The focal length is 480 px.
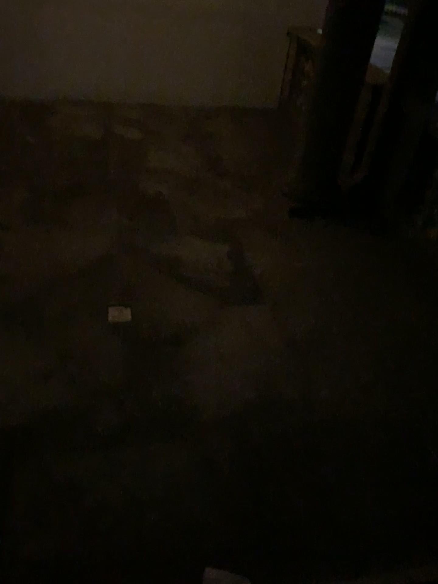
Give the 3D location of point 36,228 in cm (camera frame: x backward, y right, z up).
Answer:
(-371, -140, 44)

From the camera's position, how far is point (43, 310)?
2953mm

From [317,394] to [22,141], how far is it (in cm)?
400

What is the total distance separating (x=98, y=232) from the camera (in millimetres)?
3738

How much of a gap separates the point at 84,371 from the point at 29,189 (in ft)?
7.38

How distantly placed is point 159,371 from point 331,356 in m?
1.03

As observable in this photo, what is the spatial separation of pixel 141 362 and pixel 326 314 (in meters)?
1.28

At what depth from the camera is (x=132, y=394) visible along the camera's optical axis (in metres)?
2.51

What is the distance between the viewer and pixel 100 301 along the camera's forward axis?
3.09 m

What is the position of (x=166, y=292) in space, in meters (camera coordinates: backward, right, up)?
(-3.23, -0.35, -0.04)

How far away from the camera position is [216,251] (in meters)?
3.70

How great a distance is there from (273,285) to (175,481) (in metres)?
1.65

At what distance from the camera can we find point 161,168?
478 centimetres

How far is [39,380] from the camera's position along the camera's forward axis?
252 cm

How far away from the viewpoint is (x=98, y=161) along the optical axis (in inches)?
187

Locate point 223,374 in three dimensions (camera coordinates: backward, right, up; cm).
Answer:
(-269, 3, -49)

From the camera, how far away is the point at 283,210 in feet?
14.3
